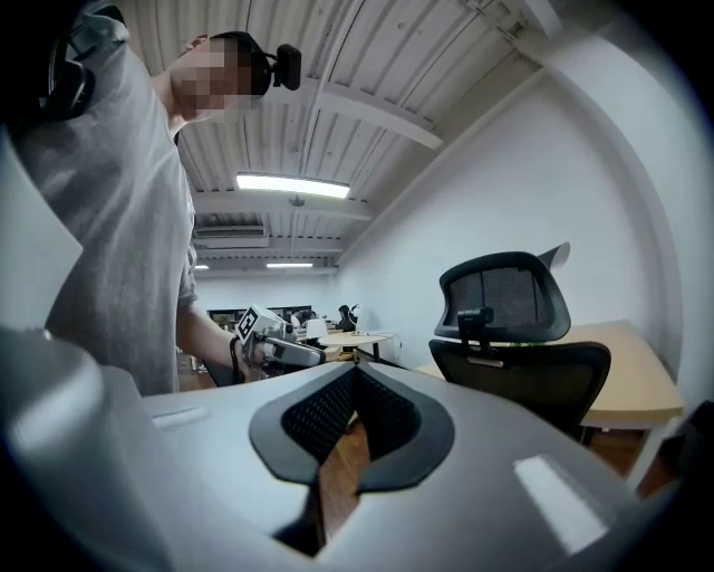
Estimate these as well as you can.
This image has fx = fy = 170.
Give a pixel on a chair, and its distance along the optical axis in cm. (509, 334), 24 centimetres
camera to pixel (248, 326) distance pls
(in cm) 28 centimetres
